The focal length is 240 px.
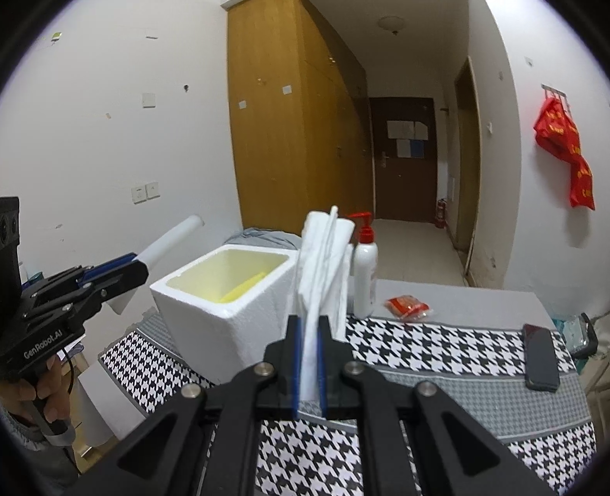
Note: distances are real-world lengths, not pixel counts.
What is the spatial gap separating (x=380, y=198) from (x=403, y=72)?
7.344 feet

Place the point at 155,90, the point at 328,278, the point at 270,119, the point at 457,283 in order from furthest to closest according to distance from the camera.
the point at 457,283, the point at 270,119, the point at 155,90, the point at 328,278

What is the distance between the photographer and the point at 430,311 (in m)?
0.405

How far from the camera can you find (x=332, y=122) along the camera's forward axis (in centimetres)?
179.9

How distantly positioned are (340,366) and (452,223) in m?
3.258

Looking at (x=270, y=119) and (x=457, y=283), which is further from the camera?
(x=457, y=283)

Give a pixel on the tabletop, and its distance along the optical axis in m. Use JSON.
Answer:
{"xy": [442, 342], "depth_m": 0.339}

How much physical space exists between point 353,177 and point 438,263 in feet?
4.316

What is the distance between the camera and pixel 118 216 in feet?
2.968

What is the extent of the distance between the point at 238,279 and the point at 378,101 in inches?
152.59

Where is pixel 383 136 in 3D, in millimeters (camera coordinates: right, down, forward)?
(1232, -1792, 3361)

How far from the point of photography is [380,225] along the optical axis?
3575mm

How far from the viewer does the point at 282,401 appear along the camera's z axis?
64 millimetres

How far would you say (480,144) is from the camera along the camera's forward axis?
1.443 meters

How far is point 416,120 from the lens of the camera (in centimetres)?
302.1

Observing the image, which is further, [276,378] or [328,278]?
[328,278]

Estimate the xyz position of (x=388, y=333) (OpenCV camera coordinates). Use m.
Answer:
(0.150, 0.152, 0.391)

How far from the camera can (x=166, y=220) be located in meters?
1.185
